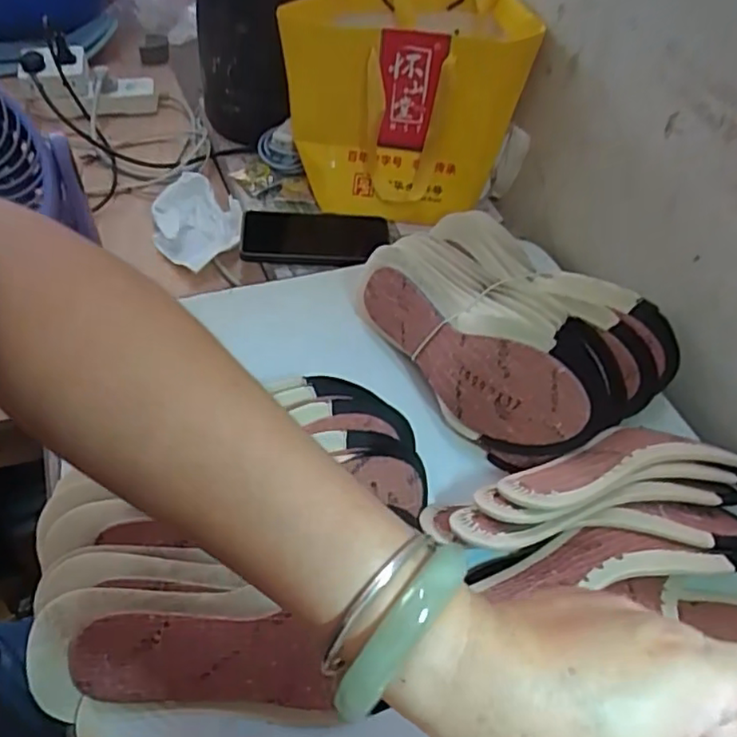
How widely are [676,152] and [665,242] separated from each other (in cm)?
7.1

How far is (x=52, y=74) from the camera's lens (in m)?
0.832

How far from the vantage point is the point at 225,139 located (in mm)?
805

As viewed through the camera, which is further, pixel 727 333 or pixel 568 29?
pixel 568 29

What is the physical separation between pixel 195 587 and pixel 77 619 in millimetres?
74

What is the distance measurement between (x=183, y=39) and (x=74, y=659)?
1.041 m

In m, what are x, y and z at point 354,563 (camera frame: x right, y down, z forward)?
(-0.005, 0.064, 0.201)

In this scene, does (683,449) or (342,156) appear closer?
(683,449)

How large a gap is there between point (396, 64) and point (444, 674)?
603 mm

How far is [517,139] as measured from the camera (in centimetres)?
72.4

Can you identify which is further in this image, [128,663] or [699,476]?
[699,476]

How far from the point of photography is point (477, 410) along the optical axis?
49.1 cm

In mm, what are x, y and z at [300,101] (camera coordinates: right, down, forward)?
(-82, -313, 764)

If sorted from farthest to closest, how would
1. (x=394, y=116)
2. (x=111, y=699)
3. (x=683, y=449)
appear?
1. (x=394, y=116)
2. (x=683, y=449)
3. (x=111, y=699)

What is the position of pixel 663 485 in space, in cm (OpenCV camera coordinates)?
(20.7, 8.4, 45.0)

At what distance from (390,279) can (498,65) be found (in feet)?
0.859

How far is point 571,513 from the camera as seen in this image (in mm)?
421

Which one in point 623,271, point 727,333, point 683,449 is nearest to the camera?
point 683,449

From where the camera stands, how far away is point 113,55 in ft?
3.462

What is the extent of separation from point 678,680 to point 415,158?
613 millimetres

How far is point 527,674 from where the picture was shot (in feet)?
0.617

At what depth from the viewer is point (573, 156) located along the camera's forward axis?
671 mm

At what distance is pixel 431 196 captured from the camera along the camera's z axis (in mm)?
734
